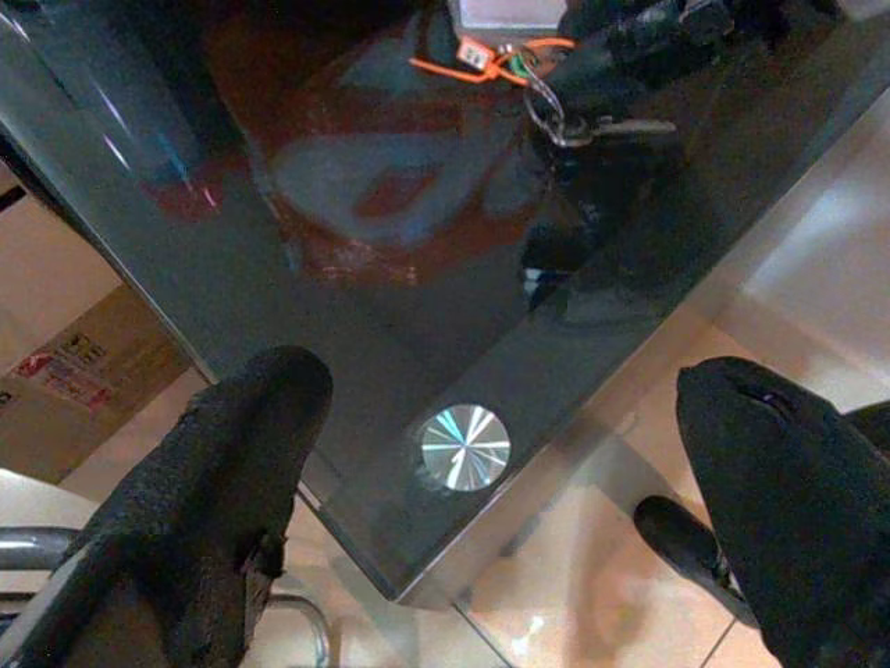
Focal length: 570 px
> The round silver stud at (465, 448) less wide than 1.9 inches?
yep
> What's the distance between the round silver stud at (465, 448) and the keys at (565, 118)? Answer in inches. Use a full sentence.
As the crow flies, the round silver stud at (465, 448) to the keys at (565, 118) is 5.9 inches.
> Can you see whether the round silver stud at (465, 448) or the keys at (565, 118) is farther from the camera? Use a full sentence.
Measured from the camera, the farther of the round silver stud at (465, 448) and the keys at (565, 118) is the keys.
